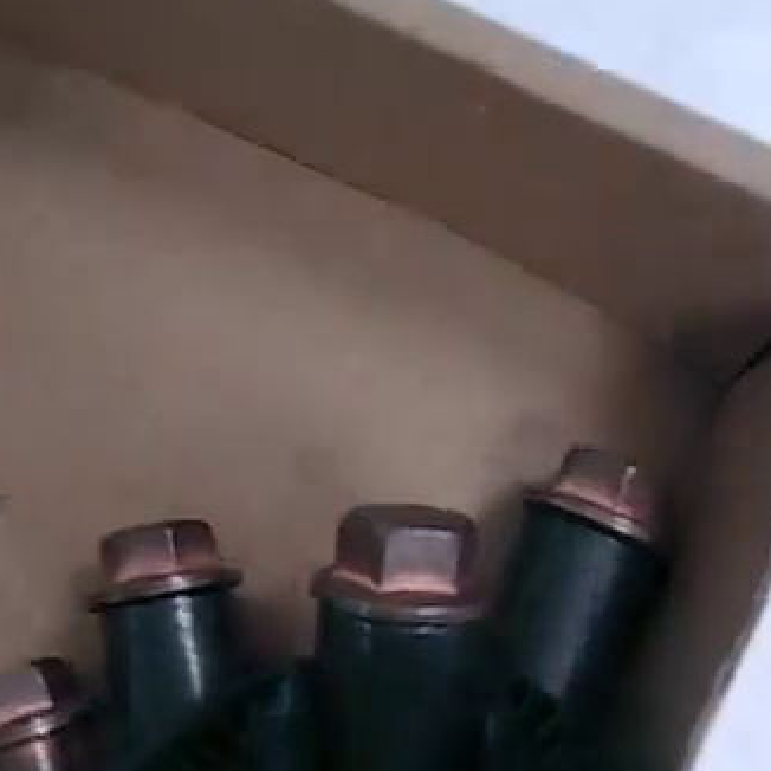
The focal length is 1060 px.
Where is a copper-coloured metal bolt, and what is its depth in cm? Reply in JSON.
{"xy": [604, 488], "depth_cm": 13.8}
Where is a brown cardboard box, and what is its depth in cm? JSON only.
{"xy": [258, 244], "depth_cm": 16.1}
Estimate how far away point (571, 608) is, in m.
0.136
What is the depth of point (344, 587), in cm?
11.5
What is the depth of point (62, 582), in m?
0.154
